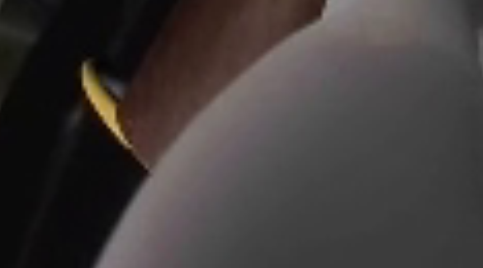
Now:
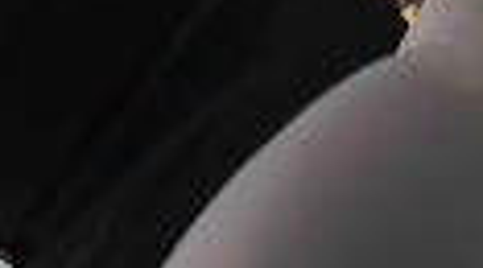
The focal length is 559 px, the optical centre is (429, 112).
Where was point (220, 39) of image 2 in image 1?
[67, 223]
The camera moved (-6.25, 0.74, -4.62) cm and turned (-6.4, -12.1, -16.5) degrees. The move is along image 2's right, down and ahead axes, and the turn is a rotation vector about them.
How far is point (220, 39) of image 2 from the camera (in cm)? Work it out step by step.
Match in image 1: (67, 223)
Lens distortion: too large to triangulate
Depth by eye ≈ 120.0 cm
